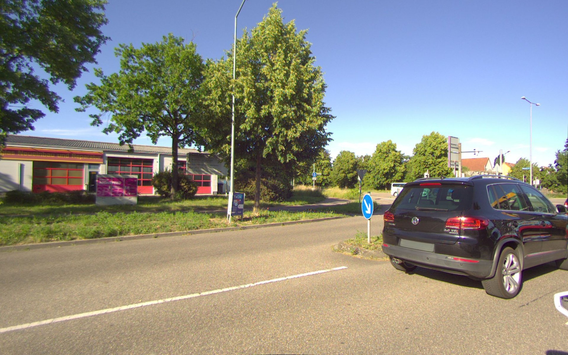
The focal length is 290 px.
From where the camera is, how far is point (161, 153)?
1162 inches

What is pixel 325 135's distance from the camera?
46.2 ft

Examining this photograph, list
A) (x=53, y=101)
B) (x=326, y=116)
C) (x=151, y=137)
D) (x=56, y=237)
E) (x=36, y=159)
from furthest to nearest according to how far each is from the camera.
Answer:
(x=36, y=159) → (x=151, y=137) → (x=326, y=116) → (x=53, y=101) → (x=56, y=237)

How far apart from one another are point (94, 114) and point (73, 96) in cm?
141

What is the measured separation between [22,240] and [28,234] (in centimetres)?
41

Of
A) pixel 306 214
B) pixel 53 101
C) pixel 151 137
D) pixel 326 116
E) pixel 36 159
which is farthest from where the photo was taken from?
pixel 36 159

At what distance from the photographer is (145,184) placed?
94.8 feet

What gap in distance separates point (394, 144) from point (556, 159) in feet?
109

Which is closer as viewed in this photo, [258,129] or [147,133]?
[258,129]

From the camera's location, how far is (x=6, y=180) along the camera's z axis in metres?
23.2

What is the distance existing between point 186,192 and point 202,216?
925 centimetres

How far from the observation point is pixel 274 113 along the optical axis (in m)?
11.5

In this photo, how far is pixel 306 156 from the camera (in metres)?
14.1

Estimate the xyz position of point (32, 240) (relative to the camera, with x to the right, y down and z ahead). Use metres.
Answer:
(-6.70, 1.53, 7.69)

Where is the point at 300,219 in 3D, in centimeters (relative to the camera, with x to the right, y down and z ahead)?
(64, 174, 1316)

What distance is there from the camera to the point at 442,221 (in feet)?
13.5

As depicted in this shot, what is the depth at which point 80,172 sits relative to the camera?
1026 inches

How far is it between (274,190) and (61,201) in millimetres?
12961

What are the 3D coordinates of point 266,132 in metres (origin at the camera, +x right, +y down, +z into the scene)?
(-0.94, -2.14, 13.86)

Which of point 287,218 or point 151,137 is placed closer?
point 287,218

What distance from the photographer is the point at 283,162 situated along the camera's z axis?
47.0 feet

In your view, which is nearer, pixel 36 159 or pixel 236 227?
pixel 236 227

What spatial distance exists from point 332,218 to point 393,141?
2506 inches
